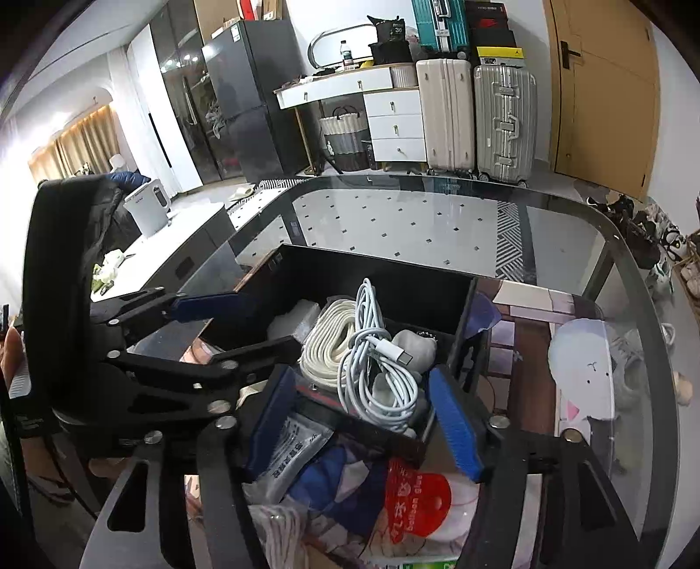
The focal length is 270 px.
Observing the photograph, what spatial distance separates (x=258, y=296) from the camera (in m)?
0.222

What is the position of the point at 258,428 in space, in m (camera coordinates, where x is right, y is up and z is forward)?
(-0.032, -0.039, 0.072)

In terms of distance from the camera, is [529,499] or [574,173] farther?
[574,173]

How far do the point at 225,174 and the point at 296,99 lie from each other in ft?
3.968

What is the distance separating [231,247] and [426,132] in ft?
4.434

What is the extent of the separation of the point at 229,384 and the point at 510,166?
159.8 cm

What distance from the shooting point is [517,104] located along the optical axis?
2.966 feet

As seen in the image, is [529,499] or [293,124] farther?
[293,124]

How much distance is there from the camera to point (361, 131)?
1501 millimetres

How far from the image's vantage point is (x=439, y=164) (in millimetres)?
1406

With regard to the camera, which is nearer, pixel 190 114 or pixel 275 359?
pixel 275 359

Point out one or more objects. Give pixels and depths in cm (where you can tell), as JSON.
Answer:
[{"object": "small grey plush", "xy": [411, 346]}, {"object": "red-and-white packet", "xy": [415, 499], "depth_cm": 12.5}, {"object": "cable", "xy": [376, 372]}]

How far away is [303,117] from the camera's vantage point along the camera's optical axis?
1.634 metres

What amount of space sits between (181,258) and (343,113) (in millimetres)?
1667

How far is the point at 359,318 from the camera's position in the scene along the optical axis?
215 mm

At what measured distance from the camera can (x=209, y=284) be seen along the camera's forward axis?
388 mm

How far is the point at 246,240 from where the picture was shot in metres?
0.460

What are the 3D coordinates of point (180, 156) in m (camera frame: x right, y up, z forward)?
(-1.992, 1.601, 2.113)
